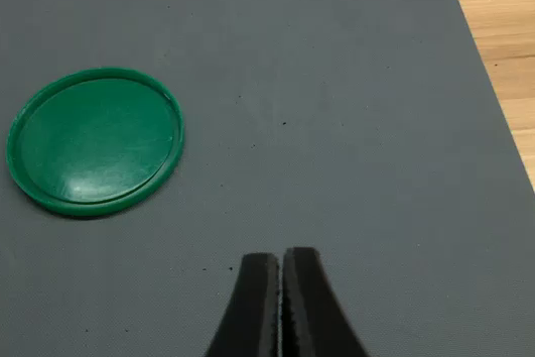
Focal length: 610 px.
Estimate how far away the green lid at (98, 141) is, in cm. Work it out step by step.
Real size ~ 8.5 cm
Edge pixels: (10, 170), (181, 114)
Apparent size = sqrt((181 - 10)**2 + (170 - 114)**2) = 180 px
Distance from the camera = focal length * real size / apparent size = 610 * 8.5 / 180 = 28.8 cm
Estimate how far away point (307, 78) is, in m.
0.33
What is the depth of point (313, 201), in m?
0.29
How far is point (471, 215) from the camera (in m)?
0.28
